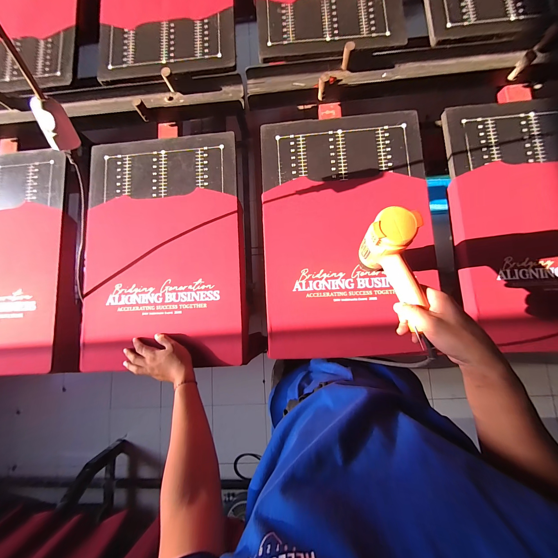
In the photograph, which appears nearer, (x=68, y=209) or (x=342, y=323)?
(x=342, y=323)

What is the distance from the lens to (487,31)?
0.632 m

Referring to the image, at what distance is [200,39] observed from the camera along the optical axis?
690mm

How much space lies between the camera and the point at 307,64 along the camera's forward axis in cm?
64.8

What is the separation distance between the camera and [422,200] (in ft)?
1.860

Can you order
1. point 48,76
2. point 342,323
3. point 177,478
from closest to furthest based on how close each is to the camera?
1. point 177,478
2. point 342,323
3. point 48,76

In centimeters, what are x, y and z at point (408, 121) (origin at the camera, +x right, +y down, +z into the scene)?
(33.1, -40.2, 60.6)

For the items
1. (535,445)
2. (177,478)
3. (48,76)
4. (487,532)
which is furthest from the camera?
(48,76)

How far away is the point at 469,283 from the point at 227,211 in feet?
2.000

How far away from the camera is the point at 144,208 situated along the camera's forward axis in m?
0.636

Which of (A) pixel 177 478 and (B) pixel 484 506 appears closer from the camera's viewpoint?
(B) pixel 484 506

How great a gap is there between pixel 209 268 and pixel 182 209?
0.182 meters

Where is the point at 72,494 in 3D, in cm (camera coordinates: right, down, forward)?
(-99.2, 103.7, 114.3)

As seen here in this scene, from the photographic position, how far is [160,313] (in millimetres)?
588

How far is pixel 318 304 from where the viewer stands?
0.564m

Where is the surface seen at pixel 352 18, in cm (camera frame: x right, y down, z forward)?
(20.6, -72.9, 66.5)

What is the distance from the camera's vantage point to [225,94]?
66.0cm

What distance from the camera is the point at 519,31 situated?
0.613m

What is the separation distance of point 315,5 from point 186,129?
50.6 centimetres

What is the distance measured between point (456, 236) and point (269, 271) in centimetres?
47.6

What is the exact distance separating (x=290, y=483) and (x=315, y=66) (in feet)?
2.912

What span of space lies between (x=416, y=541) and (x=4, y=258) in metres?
0.968

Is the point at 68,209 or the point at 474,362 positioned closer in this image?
the point at 474,362
